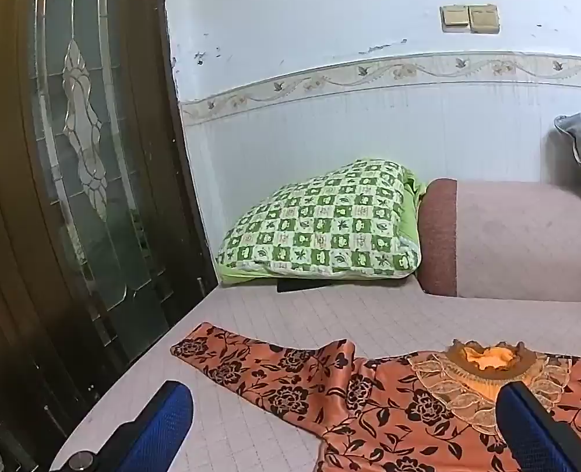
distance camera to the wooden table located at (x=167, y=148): No wooden table visible
camera depth of pixel (x=386, y=401): 16.6 inches
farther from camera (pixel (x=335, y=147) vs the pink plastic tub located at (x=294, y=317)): No pink plastic tub in view
pink bolster pixel: (x=513, y=242)
real distance pixel (x=166, y=76) to pixel (x=344, y=274): 39.3 inches
green checked pillow (x, y): (x=327, y=224)
